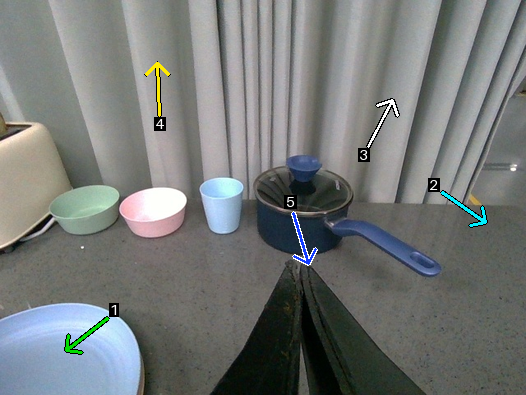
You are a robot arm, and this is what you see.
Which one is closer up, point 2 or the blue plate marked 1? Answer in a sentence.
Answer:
The closer one is the blue plate marked 1.
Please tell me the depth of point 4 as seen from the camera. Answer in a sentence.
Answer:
It's 54.7 centimetres away.
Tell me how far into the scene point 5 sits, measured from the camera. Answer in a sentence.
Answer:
That's 52.6 centimetres.
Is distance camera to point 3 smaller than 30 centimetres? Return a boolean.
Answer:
false
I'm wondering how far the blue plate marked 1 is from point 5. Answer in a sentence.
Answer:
They're about 34.4 centimetres apart.
